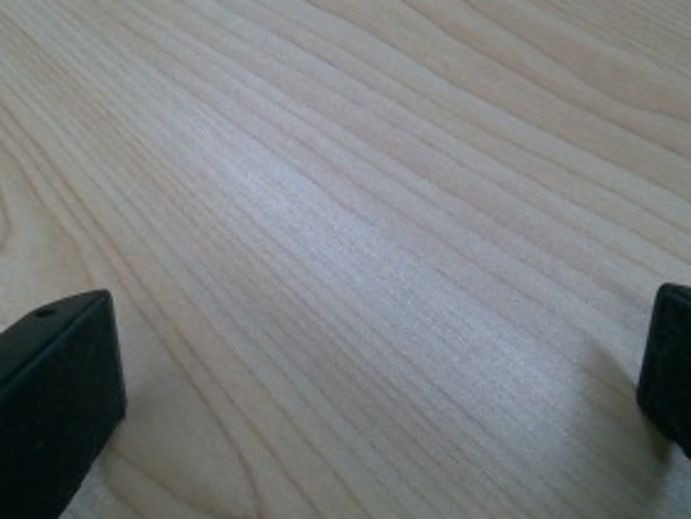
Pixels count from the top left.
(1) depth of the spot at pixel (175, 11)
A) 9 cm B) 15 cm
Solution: B) 15 cm
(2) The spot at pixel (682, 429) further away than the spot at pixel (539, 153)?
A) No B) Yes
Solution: A) No
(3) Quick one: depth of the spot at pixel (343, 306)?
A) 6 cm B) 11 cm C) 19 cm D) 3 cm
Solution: B) 11 cm
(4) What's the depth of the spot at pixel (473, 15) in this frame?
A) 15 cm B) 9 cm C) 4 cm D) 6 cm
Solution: A) 15 cm
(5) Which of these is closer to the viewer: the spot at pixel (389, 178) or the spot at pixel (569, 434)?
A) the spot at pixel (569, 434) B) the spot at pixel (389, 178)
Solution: A) the spot at pixel (569, 434)
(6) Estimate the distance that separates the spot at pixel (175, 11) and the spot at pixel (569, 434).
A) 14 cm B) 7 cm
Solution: A) 14 cm
